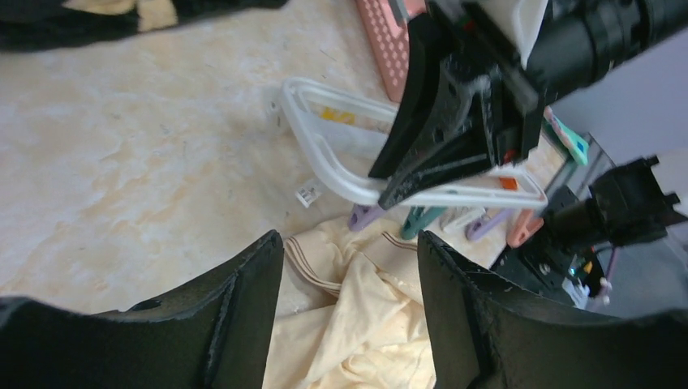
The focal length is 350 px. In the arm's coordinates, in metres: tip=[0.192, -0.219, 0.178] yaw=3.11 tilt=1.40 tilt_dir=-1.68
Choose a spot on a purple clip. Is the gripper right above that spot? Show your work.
Purple clip: at (486, 223)
Spot straight below the gripper: (265, 311)
Error right in the image ≈ 0.262 m
Error up in the image ≈ 0.128 m
Image right, in the arm's axes = (cos(yaw), sin(yaw)) = (cos(3.11), sin(3.11)) = (-1.000, 0.032)
Image up, in the arm's axes = (-sin(yaw), cos(yaw)) = (-0.032, -1.000)
Move = error right × image right + error up × image up = 0.262 × (-1.000, 0.032) + 0.128 × (-0.032, -1.000) = (-0.266, -0.120) m
New position = tip + move = (0.192, -0.219) + (-0.266, -0.120) = (-0.074, -0.339) m
Length of the move = √((-0.266)² + (-0.120)²) = 0.292 m
Lined up (within 0.02 m)? 0.292 ≥ 0.02, so no
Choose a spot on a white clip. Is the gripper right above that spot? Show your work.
White clip: at (459, 215)
Spot straight below the gripper: (265, 311)
Error right in the image ≈ 0.210 m
Error up in the image ≈ 0.125 m
Image right, in the arm's axes = (cos(yaw), sin(yaw)) = (cos(3.11), sin(3.11)) = (-1.000, 0.032)
Image up, in the arm's axes = (-sin(yaw), cos(yaw)) = (-0.032, -1.000)
Move = error right × image right + error up × image up = 0.210 × (-1.000, 0.032) + 0.125 × (-0.032, -1.000) = (-0.214, -0.118) m
New position = tip + move = (0.192, -0.219) + (-0.214, -0.118) = (-0.022, -0.337) m
Length of the move = √((-0.214)² + (-0.118)²) = 0.244 m
Lined up (within 0.02 m)? 0.244 ≥ 0.02, so no
